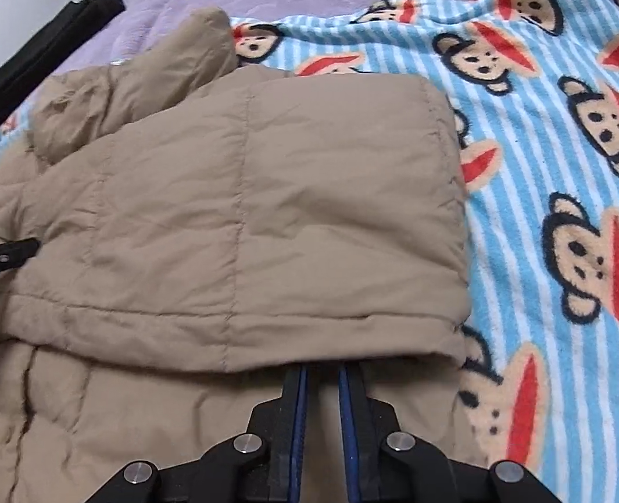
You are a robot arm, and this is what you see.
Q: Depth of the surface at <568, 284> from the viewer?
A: I'd estimate 15.2 cm.
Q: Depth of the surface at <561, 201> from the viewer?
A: I'd estimate 17.1 cm.
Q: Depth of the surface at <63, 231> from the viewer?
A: I'd estimate 19.7 cm.
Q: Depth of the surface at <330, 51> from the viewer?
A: I'd estimate 28.8 cm.
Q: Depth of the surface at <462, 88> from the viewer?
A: I'd estimate 22.4 cm.
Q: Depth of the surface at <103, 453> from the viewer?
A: I'd estimate 13.5 cm.
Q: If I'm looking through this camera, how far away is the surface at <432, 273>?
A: Approximately 13.6 cm.
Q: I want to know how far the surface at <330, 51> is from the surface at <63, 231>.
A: 26.0 cm
